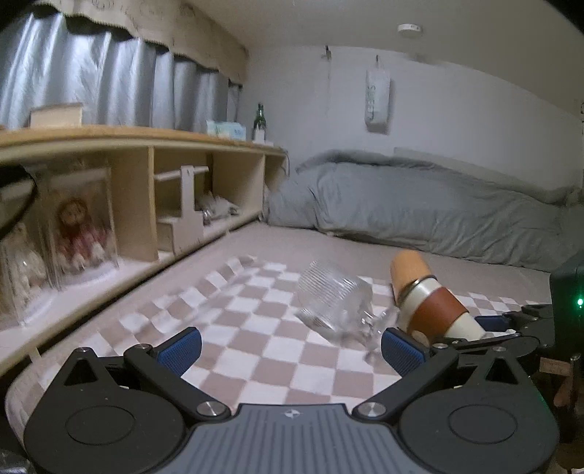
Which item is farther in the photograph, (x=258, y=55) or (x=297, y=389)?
(x=258, y=55)

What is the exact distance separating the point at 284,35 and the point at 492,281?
145.8 centimetres

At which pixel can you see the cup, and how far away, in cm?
(434, 303), 28.0 cm

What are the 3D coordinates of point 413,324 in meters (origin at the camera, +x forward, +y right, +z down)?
(0.291, 0.142, 0.070)

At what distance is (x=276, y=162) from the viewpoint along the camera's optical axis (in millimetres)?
1418

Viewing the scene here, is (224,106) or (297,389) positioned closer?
(297,389)

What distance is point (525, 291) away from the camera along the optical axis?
65.4cm

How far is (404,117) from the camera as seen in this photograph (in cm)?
117.8

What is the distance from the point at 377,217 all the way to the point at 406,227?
121 millimetres

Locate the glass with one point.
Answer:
(334, 301)

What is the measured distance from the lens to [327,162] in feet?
4.003

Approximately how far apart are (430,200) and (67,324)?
119.4 cm

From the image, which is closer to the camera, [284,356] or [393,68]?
[284,356]

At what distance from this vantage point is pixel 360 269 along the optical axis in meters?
0.753

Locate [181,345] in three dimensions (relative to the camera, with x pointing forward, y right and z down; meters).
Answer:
(0.116, -0.052, 0.037)

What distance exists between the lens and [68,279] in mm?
396

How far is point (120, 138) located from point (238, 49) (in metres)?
1.223

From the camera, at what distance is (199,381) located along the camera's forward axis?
0.774 ft

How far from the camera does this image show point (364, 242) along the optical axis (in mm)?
1002
